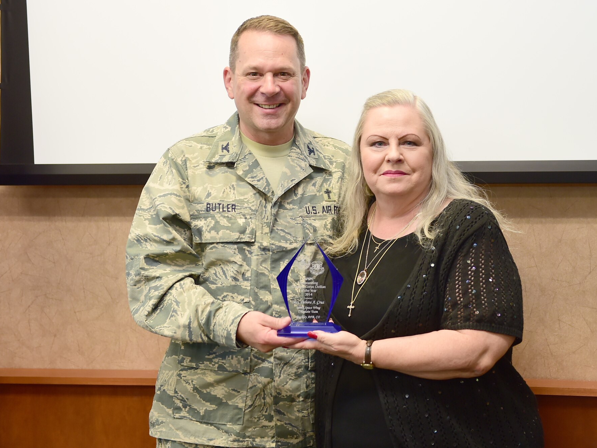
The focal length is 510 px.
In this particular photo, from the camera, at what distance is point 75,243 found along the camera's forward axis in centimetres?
225

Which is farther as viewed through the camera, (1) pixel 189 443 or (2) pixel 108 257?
(2) pixel 108 257

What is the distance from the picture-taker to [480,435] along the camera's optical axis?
47.8 inches

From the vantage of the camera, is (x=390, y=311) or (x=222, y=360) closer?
(x=390, y=311)

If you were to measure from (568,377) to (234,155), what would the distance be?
5.39ft

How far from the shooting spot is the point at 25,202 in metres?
2.26

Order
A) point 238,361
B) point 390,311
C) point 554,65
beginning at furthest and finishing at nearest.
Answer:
1. point 554,65
2. point 238,361
3. point 390,311

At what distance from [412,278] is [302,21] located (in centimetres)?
128

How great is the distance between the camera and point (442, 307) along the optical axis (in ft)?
4.13

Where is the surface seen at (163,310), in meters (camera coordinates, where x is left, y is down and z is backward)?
(0.38, 0.24, -1.41)

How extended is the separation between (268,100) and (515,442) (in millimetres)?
1141

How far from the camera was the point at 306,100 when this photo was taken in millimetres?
2121

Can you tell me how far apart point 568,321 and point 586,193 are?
1.73 ft

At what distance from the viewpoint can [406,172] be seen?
4.53 feet

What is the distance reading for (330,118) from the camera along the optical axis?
2.12 metres

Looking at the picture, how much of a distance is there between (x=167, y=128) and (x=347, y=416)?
1.41 m

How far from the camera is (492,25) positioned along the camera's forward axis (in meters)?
2.04

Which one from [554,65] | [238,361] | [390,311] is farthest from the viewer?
[554,65]

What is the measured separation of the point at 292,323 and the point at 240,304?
0.23 metres

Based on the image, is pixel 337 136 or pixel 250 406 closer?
pixel 250 406

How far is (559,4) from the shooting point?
2.01 m

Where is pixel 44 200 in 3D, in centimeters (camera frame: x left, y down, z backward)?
(114, -10, -226)

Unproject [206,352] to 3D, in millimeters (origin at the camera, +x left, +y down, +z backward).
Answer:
(276, 386, -1520)
